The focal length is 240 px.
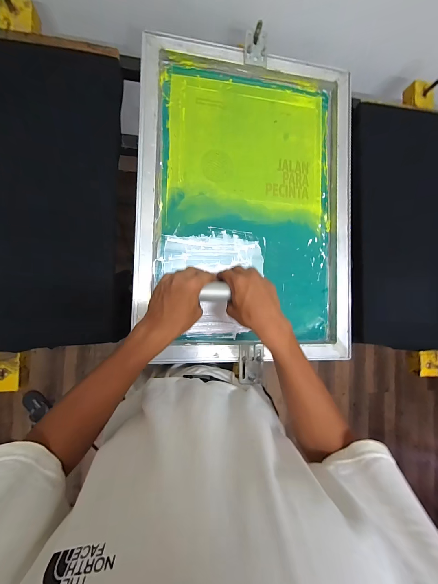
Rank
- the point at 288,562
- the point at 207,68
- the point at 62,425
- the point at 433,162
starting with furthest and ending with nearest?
the point at 433,162 → the point at 207,68 → the point at 62,425 → the point at 288,562

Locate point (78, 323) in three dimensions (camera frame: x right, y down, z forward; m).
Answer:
(-0.325, 0.072, 0.563)

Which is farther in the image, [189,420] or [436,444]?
[436,444]

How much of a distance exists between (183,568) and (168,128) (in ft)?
2.110

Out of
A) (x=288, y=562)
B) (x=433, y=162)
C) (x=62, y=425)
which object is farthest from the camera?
(x=433, y=162)

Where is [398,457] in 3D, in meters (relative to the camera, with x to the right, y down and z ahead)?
(1.177, 1.089, 1.599)

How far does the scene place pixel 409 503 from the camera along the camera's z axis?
251 mm

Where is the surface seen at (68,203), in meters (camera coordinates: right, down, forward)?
(-0.329, -0.192, 0.532)

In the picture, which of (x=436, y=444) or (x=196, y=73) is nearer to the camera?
(x=196, y=73)

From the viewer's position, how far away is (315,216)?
56.7 centimetres

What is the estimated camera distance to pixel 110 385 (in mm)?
306

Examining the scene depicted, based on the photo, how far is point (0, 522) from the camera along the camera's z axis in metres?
0.200

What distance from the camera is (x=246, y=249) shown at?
53.5 cm

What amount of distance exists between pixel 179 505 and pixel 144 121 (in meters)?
0.594

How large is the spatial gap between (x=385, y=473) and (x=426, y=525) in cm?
4.8

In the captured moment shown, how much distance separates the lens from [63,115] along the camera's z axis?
49.8cm

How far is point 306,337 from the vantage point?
0.551m

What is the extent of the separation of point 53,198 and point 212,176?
33.6 cm

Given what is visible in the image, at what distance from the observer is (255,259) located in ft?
1.762

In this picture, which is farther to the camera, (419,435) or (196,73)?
(419,435)

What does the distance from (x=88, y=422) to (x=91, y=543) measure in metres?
0.160

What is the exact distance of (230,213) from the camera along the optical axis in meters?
0.534

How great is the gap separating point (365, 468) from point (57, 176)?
0.712m
